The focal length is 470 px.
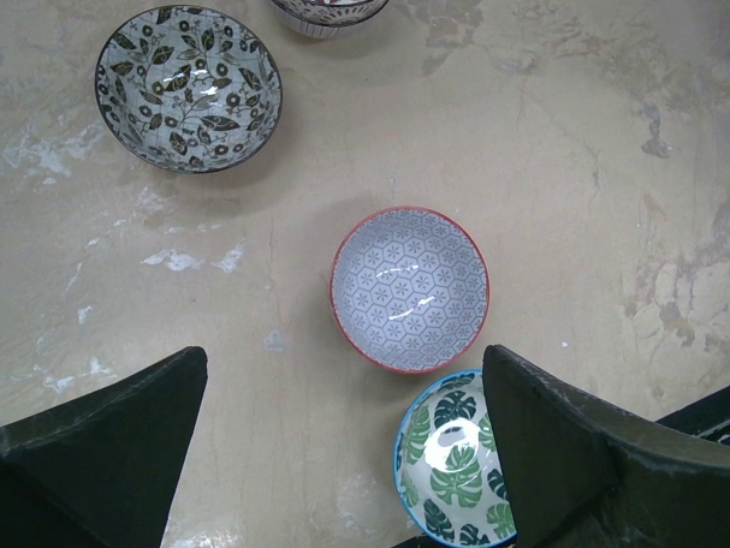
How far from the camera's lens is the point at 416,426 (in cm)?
35.5

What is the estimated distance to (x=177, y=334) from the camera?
34.0cm

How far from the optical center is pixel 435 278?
0.36m

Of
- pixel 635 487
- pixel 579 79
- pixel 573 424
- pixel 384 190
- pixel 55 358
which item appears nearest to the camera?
pixel 635 487

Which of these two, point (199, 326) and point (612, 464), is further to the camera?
point (199, 326)

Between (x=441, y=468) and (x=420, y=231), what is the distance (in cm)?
18.5

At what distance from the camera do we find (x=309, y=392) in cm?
35.6

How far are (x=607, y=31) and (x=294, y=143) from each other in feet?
1.14

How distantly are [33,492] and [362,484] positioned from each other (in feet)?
1.03

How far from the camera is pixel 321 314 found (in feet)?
1.20

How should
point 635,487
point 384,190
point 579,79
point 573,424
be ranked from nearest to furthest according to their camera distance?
point 635,487, point 573,424, point 384,190, point 579,79

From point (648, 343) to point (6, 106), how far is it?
563 mm

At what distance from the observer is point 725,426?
17.31 inches

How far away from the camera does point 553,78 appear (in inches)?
17.56

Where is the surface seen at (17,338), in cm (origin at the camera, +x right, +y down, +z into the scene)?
(-23.6, 4.4, 31.6)

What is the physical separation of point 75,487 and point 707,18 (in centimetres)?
67.6

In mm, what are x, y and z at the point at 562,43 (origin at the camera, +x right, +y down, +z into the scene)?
(193, -225, 454)

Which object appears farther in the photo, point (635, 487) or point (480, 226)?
point (480, 226)

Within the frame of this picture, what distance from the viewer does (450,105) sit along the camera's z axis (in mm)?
416

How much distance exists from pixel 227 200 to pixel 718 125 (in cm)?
50.6

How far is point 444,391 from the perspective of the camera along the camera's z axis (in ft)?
1.17

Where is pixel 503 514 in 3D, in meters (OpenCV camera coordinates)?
(0.101, 0.175, 0.335)

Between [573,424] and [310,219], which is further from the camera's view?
[310,219]
